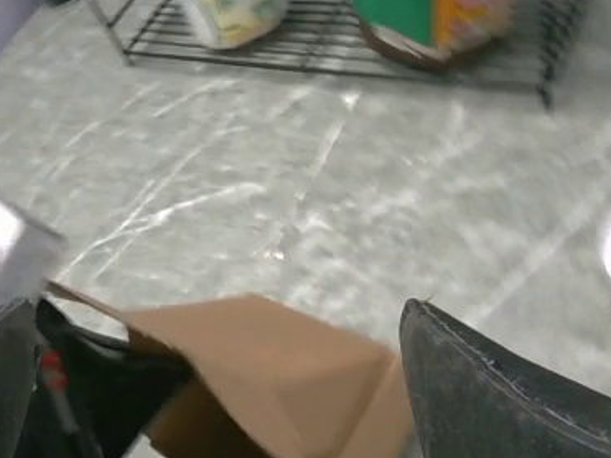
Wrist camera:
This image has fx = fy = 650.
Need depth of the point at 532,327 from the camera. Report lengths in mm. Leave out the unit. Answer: 406
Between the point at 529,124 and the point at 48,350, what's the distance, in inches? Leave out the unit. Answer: 14.9
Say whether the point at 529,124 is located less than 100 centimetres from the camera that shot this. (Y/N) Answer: Y.
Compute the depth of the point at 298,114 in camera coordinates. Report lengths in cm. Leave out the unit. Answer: 56.7
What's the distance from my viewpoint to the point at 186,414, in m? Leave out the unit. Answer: 0.384
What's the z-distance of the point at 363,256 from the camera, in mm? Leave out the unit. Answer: 467
